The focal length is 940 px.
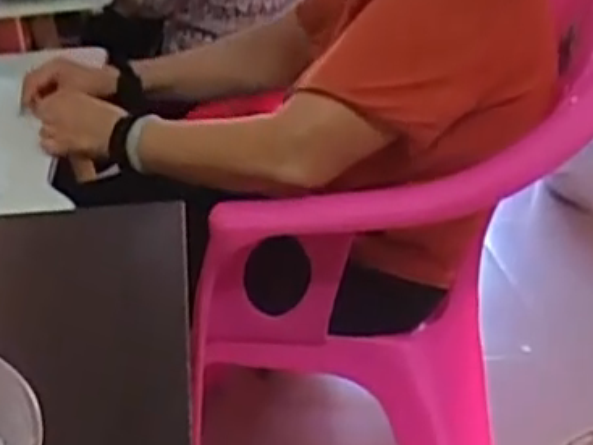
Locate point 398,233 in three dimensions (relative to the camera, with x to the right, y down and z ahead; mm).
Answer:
(111, 14, 1077)

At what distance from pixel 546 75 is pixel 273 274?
40.4cm

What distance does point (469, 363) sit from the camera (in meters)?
1.250

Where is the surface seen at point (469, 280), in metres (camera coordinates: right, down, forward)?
(0.204, 0.071, 1.170)

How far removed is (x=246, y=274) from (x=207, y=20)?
39.96 inches

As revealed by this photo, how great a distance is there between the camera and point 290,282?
1.109 meters

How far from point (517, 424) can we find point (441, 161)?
3.386 feet

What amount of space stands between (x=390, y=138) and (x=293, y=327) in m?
0.269

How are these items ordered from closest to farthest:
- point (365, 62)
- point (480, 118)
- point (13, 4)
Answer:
point (365, 62)
point (480, 118)
point (13, 4)

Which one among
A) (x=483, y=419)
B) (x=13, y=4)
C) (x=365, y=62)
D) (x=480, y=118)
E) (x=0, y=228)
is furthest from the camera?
(x=13, y=4)

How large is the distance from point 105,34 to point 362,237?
4.789ft

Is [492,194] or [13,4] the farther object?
[13,4]

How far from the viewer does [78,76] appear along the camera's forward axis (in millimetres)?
1364

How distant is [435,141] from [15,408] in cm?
71.8

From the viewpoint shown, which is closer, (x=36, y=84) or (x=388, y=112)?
(x=388, y=112)

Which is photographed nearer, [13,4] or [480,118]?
[480,118]

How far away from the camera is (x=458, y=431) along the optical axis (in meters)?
1.312

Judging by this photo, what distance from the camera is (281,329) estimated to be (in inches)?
46.24

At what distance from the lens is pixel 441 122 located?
3.542 feet

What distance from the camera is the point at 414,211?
103.1 cm

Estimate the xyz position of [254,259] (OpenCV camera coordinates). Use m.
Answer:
(-0.047, 0.042, 1.066)

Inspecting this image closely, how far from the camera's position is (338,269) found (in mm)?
1092

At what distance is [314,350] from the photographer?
1.198 m
